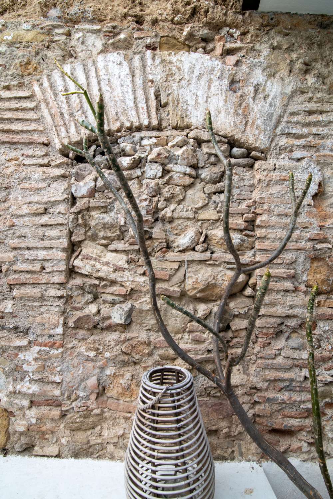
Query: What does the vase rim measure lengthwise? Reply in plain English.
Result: Measured along its longest side, the vase rim is about 0.23 m.
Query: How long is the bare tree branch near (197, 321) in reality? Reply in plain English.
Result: At its longest, the bare tree branch near (197, 321) measures roughly 0.32 m.
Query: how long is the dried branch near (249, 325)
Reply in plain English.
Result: In the real world, the longest dimension of the dried branch near (249, 325) is about 0.45 m.
